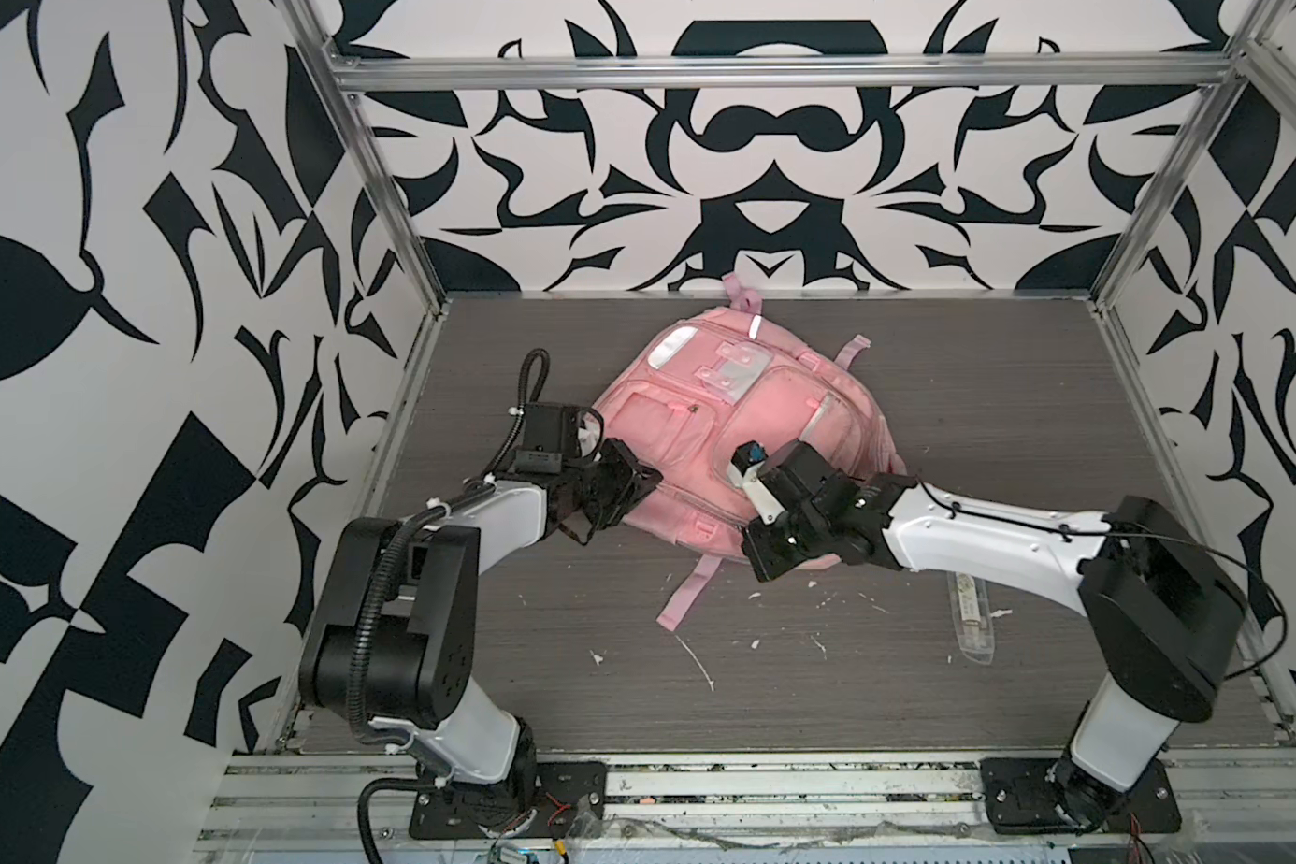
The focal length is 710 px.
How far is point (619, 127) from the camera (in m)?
1.042
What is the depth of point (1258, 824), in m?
0.746
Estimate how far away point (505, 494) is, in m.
0.637
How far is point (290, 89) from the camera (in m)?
0.890
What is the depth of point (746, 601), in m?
0.902
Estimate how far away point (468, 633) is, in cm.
50.3
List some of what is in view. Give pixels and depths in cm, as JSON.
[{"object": "aluminium frame rail", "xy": [276, 802], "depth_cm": 76.6}]
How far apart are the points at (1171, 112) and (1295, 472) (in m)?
0.525
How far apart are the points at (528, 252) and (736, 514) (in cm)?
61.3
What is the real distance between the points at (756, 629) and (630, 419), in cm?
32.7
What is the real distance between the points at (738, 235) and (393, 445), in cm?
63.9
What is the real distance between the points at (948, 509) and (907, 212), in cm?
68.9
